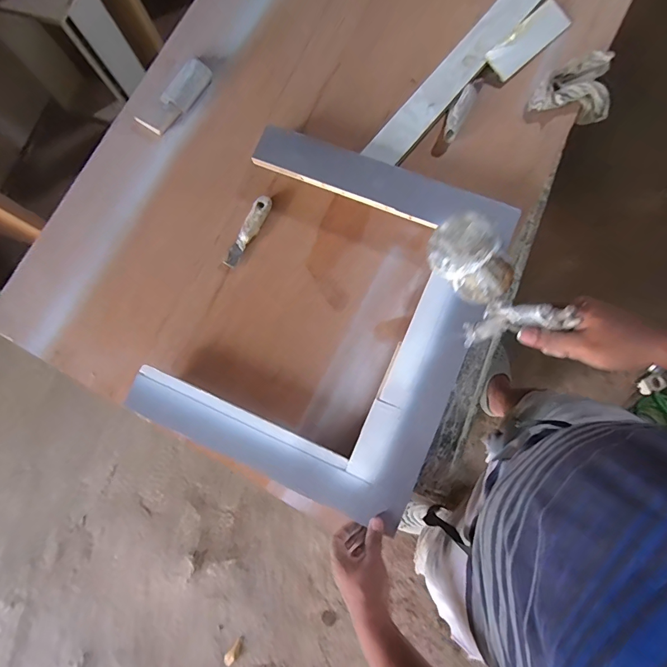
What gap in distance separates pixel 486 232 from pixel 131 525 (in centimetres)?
144.5

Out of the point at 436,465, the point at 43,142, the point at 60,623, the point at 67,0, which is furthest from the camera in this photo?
the point at 43,142

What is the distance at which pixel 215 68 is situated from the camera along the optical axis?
2.711ft

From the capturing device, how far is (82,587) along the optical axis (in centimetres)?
131.0

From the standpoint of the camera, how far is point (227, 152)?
31.35 inches

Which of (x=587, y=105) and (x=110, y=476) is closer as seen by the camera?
(x=587, y=105)

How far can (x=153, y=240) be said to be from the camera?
0.78 metres

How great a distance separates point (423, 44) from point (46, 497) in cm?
170.6

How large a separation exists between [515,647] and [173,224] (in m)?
0.81

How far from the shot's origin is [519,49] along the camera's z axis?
775 millimetres

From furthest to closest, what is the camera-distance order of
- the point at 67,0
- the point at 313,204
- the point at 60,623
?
the point at 60,623 → the point at 67,0 → the point at 313,204

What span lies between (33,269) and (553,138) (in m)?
1.03

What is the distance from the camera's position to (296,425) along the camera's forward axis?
0.70 metres

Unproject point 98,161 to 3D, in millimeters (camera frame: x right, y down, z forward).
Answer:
(-480, -351, 819)

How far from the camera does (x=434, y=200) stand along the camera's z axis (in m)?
0.71

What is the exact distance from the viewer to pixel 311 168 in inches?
28.74

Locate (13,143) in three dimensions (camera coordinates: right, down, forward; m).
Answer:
(-1.180, -0.700, 1.480)

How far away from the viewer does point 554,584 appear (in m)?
0.30

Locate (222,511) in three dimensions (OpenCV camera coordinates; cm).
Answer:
(-37.1, 59.6, 134.3)

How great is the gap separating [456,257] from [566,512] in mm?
261

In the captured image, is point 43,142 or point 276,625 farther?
point 43,142

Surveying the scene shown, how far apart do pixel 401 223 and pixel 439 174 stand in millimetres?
129

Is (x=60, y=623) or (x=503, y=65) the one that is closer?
(x=503, y=65)
